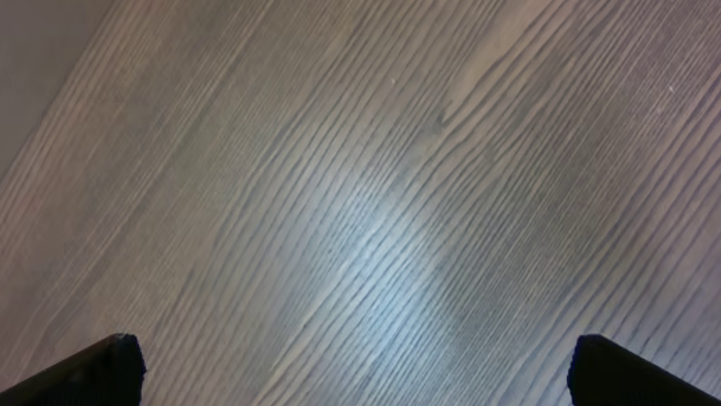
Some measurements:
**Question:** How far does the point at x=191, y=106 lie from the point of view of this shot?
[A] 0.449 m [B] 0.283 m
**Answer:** [A] 0.449 m

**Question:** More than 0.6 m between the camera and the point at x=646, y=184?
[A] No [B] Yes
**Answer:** [A] No

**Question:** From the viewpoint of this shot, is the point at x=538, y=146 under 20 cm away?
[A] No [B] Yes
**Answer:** [A] No

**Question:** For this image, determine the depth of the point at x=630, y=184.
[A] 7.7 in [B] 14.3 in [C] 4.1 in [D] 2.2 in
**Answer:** [B] 14.3 in

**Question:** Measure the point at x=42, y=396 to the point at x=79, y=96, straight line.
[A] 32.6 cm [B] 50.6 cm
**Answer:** [B] 50.6 cm

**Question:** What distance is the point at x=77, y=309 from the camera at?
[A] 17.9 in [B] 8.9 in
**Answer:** [A] 17.9 in

